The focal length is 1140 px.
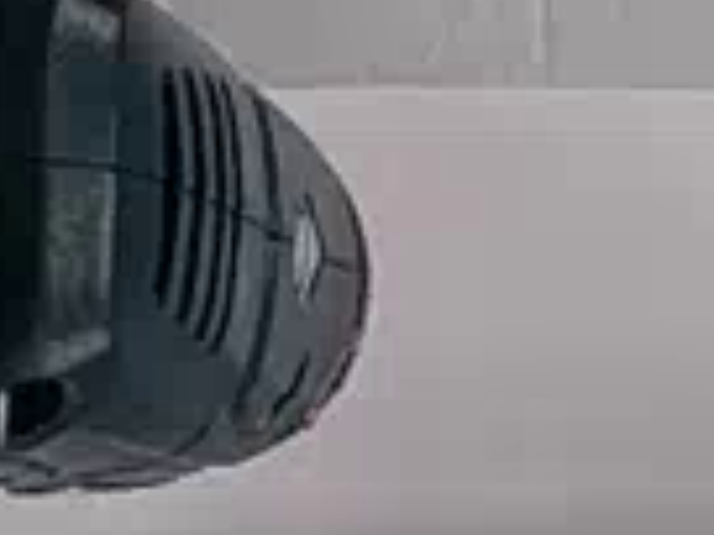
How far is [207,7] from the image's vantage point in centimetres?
86.9

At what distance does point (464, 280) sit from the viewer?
307mm

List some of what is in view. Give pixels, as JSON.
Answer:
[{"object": "drill", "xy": [128, 212]}]

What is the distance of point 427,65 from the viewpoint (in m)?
0.897

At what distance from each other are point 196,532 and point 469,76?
65.0 cm

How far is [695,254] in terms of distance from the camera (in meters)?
0.314

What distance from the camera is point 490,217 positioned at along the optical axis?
0.307m

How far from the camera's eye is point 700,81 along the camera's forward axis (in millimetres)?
925

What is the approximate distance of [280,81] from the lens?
881mm

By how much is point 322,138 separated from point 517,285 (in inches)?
2.43

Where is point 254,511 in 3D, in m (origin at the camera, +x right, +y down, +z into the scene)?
(-0.027, 0.064, 0.302)

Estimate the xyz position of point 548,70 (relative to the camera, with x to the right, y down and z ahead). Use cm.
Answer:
(14.0, -15.0, 90.9)

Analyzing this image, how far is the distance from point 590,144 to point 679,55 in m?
0.651

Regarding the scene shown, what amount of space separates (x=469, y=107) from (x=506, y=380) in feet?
0.231

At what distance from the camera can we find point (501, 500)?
0.311 metres
